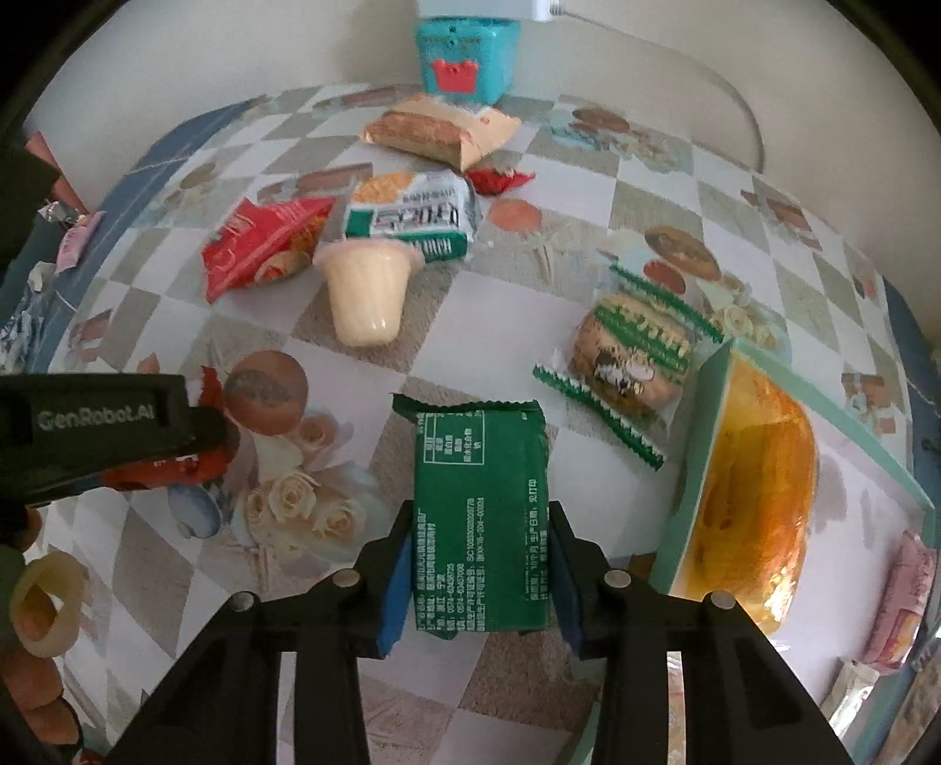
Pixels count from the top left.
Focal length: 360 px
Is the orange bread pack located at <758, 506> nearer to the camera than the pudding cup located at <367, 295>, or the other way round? The orange bread pack
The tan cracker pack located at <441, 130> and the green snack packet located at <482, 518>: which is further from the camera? The tan cracker pack
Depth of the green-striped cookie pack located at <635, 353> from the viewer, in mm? 131 mm
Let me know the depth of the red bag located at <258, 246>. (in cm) 12.4 cm
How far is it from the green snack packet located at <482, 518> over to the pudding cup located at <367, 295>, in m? 0.093 m
